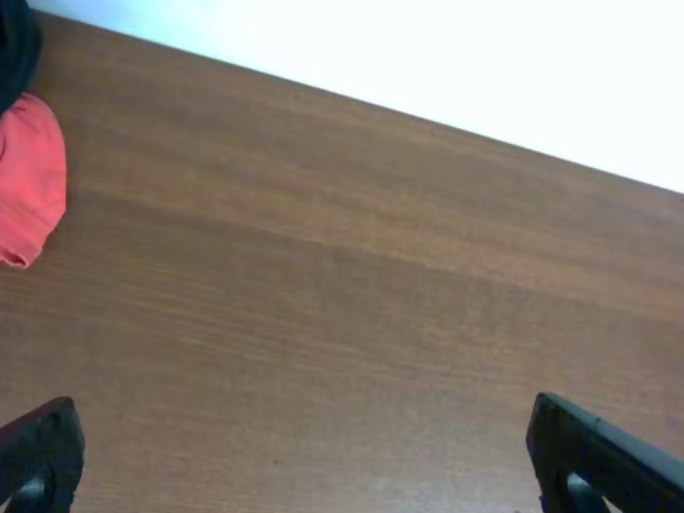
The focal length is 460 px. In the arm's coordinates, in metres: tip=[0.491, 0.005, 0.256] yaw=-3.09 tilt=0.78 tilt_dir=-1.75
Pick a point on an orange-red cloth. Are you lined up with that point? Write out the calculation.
Orange-red cloth: at (2, 200)
Going straight down, the gripper lands at: (227, 402)
Error right in the picture ≈ -0.162 m
Error up in the picture ≈ 0.131 m
Picture right, in the arm's axes = (cos(yaw), sin(yaw)) = (cos(-3.09), sin(-3.09)) = (-0.999, -0.052)
Picture up, in the arm's axes = (-sin(yaw), cos(yaw)) = (0.052, -0.999)
Move = error right × picture right + error up × picture up = -0.162 × (-0.999, -0.052) + 0.131 × (0.052, -0.999) = (0.169, -0.122) m
Goal = tip + move = (0.491, 0.005) + (0.169, -0.122) = (0.660, -0.117) m
Length of the move = √(0.169² + (-0.122)²) = 0.208 m
Lined up (within 0.02 m)? 0.208 ≥ 0.02, so no
